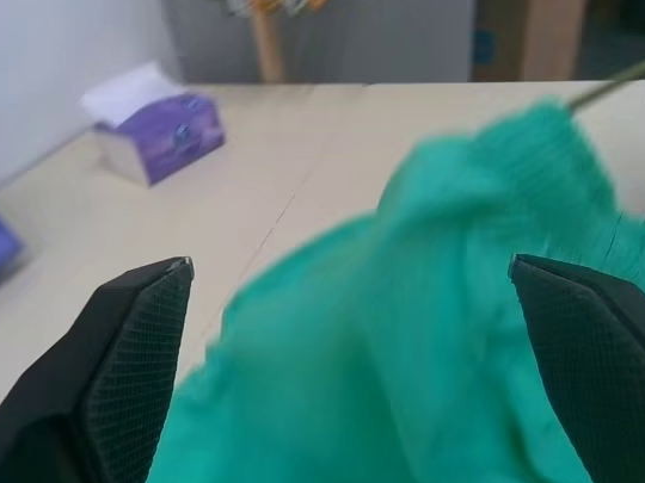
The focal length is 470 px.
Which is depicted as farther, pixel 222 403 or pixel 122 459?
pixel 222 403

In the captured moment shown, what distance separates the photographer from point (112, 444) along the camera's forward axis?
0.06 meters

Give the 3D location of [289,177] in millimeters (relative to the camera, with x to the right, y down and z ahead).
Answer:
(-33, -64, 465)

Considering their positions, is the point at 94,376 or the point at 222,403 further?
the point at 222,403

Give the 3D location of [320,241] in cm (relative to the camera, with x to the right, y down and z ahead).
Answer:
(-0.1, 0.0, 34.4)

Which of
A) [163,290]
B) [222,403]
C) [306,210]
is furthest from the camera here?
[306,210]

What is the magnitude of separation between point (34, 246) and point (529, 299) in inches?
17.98

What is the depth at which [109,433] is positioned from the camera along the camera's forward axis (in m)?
0.06

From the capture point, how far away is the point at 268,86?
64.1cm

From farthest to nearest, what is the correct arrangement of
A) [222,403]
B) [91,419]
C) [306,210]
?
[306,210] > [222,403] > [91,419]

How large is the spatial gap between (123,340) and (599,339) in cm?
7.3

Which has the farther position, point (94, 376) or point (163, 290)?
point (163, 290)

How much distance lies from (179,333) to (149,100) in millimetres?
501

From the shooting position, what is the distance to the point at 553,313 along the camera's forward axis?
0.09 meters

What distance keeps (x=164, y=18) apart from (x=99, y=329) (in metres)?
0.84

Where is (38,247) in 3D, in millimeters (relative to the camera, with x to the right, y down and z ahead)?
(-263, 6, 428)

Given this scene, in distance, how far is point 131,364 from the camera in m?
0.07

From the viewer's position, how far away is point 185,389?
26.1cm

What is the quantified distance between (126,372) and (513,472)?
15.7 cm

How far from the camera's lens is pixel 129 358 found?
0.07 m

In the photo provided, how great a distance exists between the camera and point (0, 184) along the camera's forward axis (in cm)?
54.4

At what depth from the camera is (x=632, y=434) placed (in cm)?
6.8

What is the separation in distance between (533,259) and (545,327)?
1.6 cm
